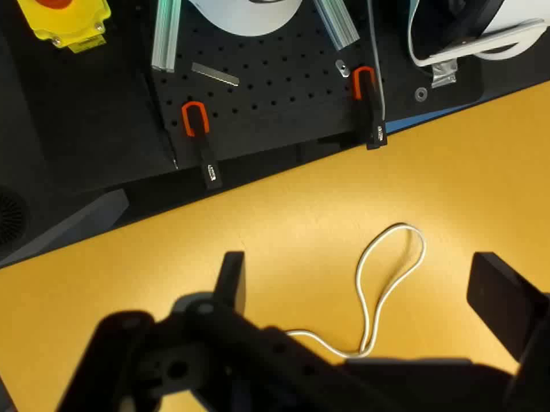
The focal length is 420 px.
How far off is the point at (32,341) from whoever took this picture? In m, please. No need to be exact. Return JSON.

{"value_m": 0.53}

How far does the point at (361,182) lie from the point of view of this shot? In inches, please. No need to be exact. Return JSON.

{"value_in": 23}

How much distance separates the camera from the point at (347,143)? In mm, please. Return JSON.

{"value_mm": 600}

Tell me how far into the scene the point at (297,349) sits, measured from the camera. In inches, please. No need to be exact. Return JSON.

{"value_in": 4}

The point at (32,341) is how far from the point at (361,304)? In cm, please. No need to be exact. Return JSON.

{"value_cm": 44}

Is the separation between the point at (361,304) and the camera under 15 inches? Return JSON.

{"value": false}

